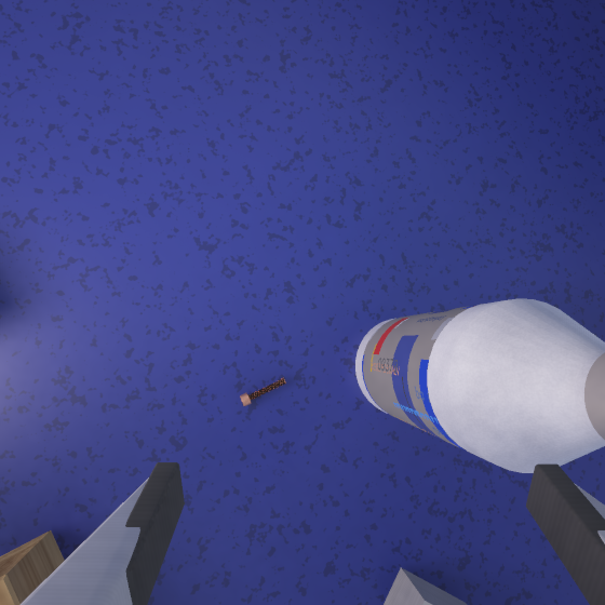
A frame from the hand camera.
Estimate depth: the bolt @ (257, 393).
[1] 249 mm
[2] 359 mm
1
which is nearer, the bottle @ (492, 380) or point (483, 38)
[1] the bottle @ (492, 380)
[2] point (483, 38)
1
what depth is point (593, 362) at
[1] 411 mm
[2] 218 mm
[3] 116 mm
3
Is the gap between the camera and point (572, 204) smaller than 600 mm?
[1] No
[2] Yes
2
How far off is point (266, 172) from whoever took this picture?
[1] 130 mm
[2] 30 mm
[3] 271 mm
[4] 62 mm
3
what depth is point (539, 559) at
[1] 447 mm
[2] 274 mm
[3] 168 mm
2
